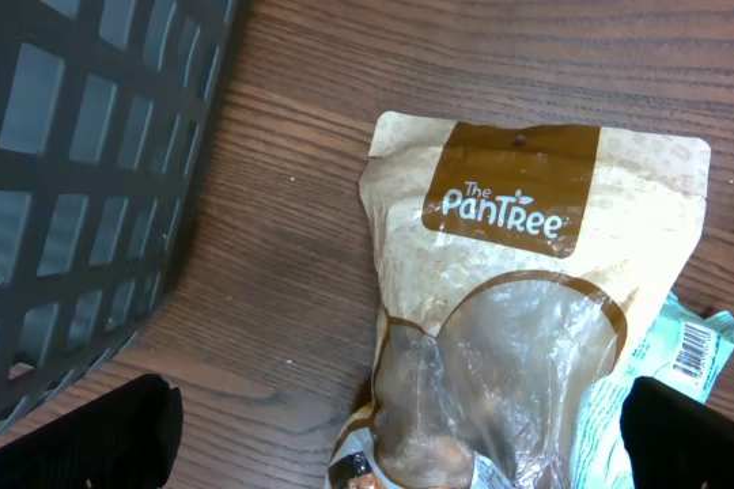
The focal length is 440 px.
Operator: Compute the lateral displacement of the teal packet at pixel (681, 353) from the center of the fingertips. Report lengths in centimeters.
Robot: Right by 14.5 centimeters.
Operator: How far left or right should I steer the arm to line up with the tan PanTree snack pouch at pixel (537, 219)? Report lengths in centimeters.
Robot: Right by 6.7 centimeters.
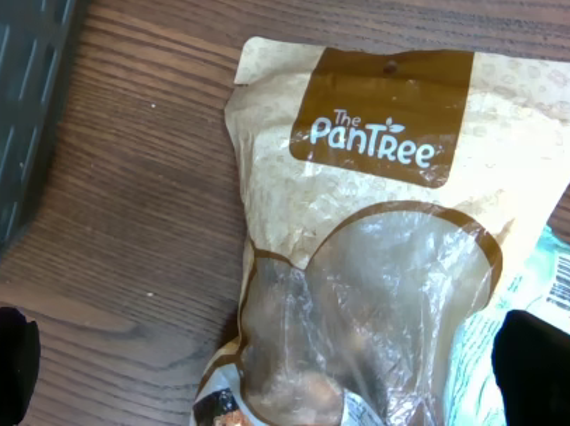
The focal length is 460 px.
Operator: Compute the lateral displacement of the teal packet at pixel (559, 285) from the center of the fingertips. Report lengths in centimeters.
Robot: Right by 14.8 centimeters.
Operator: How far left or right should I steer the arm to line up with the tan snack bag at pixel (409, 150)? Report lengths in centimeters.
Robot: Right by 6.8 centimeters.
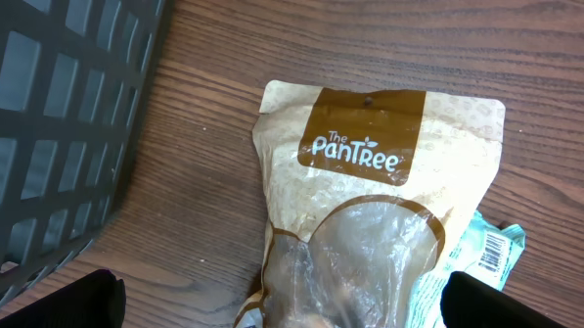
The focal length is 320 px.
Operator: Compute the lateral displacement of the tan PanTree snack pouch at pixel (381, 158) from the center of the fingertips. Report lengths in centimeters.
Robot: Right by 6.7 centimeters.
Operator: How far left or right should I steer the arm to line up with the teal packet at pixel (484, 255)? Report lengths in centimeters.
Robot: Right by 14.5 centimeters.
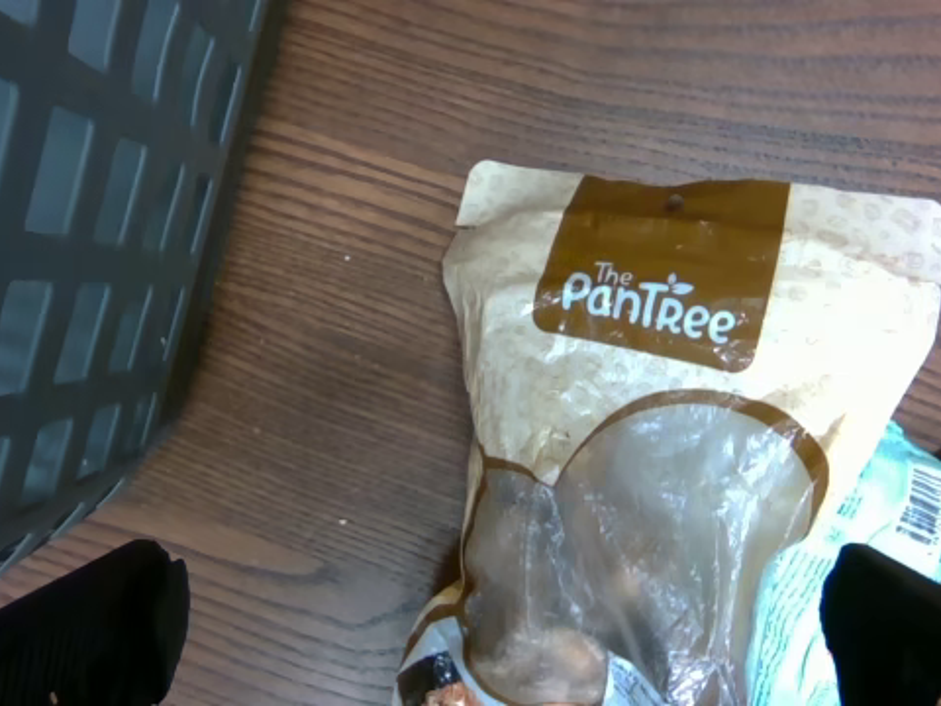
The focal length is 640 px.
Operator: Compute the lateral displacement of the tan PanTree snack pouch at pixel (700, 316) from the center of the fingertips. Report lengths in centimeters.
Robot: Right by 6.7 centimeters.
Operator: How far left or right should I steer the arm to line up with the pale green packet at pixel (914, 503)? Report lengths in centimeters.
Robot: Right by 14.8 centimeters.
